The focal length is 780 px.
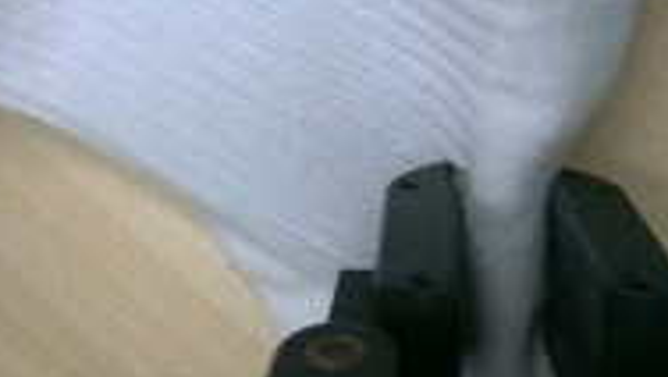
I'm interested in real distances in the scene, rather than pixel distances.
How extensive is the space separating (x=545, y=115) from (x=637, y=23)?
3.1 centimetres

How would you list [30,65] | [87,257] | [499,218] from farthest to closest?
1. [87,257]
2. [30,65]
3. [499,218]

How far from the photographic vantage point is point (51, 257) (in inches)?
5.74

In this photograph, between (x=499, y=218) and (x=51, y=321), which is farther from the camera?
(x=51, y=321)

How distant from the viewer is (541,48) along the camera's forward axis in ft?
0.285

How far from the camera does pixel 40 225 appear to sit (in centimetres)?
14.7

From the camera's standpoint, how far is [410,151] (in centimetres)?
9.8

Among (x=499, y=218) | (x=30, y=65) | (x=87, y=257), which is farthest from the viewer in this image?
(x=87, y=257)

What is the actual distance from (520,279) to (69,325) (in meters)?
0.088

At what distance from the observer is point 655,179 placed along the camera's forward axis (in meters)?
0.105

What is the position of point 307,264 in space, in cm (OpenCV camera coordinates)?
(-0.3, 1.0, 10.3)

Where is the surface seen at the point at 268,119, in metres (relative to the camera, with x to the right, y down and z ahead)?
(-0.008, -0.009, 0.104)

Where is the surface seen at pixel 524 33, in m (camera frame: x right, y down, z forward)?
(0.022, -0.018, 0.088)

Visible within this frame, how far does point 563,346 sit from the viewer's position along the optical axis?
3.22 inches

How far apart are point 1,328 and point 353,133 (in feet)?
0.283

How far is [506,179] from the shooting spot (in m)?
0.089

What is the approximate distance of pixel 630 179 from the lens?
106 millimetres

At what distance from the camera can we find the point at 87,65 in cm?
11.3

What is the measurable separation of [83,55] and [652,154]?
8.2cm

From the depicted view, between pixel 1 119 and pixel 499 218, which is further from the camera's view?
pixel 1 119
